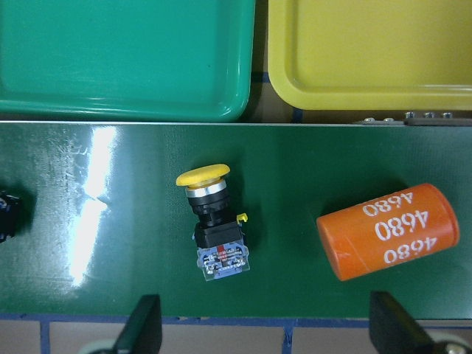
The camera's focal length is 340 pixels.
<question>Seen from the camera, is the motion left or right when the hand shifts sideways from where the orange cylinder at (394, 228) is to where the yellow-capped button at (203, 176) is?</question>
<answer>left</answer>
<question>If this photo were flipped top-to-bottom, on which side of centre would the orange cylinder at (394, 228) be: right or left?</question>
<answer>right</answer>
